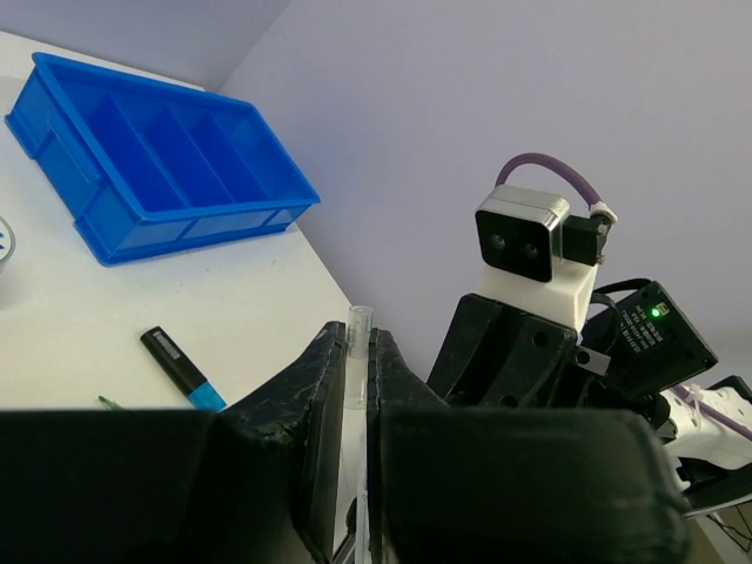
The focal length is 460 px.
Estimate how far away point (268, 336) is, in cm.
58.1
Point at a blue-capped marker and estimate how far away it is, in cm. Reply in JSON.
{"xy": [173, 361], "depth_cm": 43.9}
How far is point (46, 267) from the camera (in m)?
0.409
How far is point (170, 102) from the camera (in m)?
0.597
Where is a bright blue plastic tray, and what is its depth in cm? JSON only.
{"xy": [168, 158], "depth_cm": 60.2}
